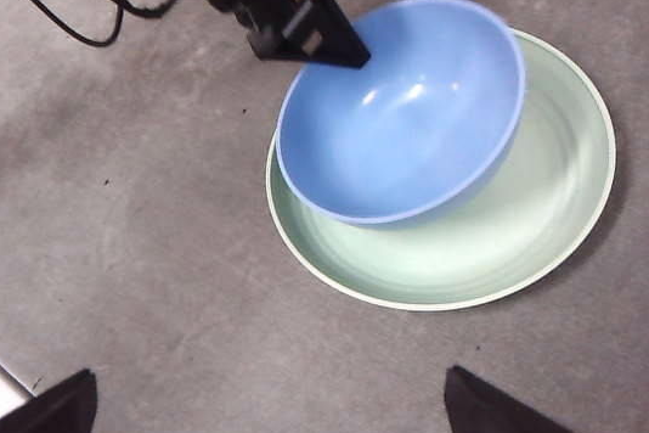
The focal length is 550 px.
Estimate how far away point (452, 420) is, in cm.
11.8
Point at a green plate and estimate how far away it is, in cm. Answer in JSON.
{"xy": [473, 256], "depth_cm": 31.8}
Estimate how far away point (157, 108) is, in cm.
44.6
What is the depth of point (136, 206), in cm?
41.3
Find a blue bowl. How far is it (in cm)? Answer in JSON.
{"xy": [387, 139], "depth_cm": 35.1}
